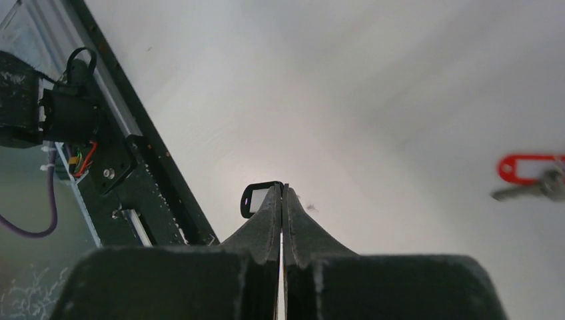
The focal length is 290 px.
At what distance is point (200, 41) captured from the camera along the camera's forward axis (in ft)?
1.127

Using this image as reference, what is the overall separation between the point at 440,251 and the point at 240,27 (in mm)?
300

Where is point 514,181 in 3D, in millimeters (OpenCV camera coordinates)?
(176, 17, 218)

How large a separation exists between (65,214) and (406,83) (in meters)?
0.472

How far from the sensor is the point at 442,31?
246 mm

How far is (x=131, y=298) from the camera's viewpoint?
3.0 cm

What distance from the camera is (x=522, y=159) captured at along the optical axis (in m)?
0.217

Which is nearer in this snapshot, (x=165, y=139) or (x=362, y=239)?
(x=362, y=239)

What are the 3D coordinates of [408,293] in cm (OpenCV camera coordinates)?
(1.3, 1.4, 3.0)

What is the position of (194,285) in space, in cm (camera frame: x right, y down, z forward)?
(-1.0, 1.3, 3.1)

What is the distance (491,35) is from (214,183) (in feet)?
0.959

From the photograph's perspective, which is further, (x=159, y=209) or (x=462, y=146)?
(x=159, y=209)

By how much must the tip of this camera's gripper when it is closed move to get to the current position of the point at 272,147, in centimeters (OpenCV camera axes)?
(-1.2, -3.0, 14.9)

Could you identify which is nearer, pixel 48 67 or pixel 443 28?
pixel 443 28

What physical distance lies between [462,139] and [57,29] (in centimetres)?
57.8

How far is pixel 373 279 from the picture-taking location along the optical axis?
0.103 feet

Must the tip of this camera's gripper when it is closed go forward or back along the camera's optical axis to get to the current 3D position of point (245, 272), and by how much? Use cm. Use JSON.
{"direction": "back", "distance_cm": 11.6}

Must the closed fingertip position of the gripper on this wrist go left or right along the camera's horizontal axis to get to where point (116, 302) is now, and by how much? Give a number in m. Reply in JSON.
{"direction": "left", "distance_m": 0.016}

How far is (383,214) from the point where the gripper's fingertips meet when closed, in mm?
140

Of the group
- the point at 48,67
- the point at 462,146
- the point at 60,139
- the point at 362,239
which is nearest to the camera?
the point at 462,146

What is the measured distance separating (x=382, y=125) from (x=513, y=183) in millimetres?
108

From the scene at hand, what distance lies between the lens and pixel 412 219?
0.244m

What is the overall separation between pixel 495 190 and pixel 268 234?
0.219m

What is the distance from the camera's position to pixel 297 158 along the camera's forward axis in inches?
11.30

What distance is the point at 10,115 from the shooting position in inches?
10.83

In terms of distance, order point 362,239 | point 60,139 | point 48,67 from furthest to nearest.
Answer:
1. point 48,67
2. point 60,139
3. point 362,239

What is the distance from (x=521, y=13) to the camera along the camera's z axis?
0.742 ft
